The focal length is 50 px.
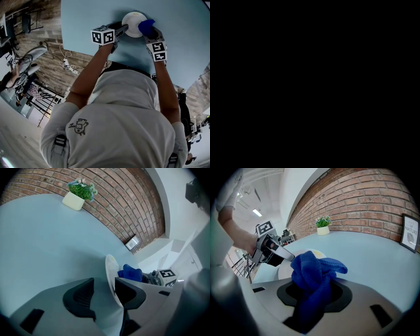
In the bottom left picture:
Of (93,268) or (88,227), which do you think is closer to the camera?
(93,268)

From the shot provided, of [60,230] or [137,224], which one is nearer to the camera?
[60,230]

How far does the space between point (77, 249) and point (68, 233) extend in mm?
59

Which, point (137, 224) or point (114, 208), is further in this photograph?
point (137, 224)

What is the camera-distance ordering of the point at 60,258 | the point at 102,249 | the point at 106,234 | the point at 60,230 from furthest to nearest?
the point at 106,234 → the point at 102,249 → the point at 60,230 → the point at 60,258

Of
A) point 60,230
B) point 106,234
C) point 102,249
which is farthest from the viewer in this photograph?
point 106,234

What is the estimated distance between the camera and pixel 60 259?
86 millimetres

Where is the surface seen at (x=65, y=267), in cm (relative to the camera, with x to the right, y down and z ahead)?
(-7.7, 3.1, 8.5)

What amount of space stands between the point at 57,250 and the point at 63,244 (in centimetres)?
2.4

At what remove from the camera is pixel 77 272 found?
0.097 meters

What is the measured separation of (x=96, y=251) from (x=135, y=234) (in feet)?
2.034

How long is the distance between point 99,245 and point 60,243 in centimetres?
14.5

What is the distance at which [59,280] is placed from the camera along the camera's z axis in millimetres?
65

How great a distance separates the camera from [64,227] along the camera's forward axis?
0.430ft

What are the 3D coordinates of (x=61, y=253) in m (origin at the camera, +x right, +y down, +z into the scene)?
(-0.093, 0.004, 0.093)

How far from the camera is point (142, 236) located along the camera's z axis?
0.617 meters

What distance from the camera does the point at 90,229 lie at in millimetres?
242

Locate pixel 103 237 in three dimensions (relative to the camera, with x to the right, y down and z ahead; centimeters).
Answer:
(-1.1, -8.4, 29.3)

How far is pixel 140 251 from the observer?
80.7 centimetres

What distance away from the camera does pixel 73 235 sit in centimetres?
14.4

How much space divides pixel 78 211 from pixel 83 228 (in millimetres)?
176

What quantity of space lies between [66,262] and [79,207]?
0.337 m

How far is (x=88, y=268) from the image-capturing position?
124mm
